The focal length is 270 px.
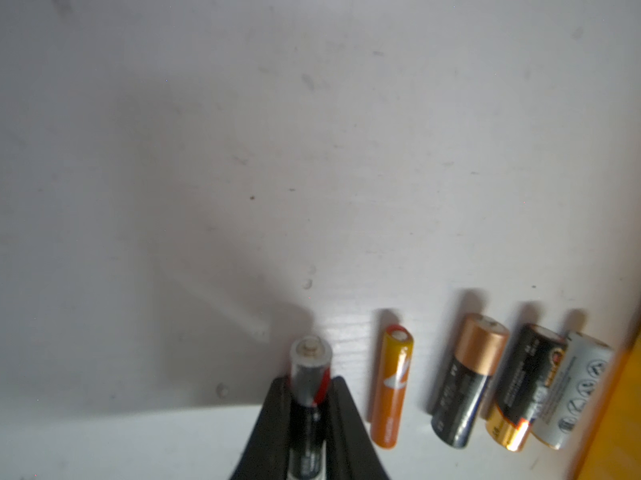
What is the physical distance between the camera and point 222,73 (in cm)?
6.7

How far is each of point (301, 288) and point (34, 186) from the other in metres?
0.074

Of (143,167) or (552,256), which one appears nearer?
(143,167)

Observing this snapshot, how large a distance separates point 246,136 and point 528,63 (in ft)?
0.292

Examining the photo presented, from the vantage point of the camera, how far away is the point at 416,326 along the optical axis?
0.104m

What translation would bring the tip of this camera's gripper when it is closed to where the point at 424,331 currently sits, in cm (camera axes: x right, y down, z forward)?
(4.4, -1.6, 1.0)

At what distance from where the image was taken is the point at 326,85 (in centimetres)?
7.3

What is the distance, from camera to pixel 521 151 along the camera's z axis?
92 millimetres

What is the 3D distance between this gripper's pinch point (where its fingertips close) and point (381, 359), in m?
0.027

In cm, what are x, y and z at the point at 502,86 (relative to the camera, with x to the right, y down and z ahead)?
(5.6, -4.5, 8.5)

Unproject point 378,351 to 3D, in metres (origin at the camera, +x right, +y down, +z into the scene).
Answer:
(0.022, 0.039, 0.103)

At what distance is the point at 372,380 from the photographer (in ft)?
0.351

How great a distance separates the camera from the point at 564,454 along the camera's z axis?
0.154m

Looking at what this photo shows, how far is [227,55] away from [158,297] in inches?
2.55

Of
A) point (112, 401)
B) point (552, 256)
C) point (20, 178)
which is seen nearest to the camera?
point (20, 178)

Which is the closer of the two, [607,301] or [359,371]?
[359,371]

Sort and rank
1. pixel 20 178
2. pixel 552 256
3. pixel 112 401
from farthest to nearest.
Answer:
pixel 552 256 → pixel 112 401 → pixel 20 178

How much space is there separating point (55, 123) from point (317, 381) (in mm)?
92

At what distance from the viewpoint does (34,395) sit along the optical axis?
0.076 m

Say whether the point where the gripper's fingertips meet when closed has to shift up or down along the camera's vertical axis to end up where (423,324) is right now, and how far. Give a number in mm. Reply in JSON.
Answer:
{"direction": "up", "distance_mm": 19}

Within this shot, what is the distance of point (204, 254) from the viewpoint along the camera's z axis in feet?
0.254

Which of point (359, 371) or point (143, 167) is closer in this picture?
point (143, 167)

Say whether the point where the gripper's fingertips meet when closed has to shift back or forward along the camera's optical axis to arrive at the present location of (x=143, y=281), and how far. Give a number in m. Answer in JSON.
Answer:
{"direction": "back", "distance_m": 0.021}

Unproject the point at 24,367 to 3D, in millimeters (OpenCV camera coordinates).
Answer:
(-84, 34, 73)

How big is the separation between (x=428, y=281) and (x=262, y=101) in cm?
7.8

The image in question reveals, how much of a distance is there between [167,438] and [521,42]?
16.4 centimetres

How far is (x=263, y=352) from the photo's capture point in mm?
91
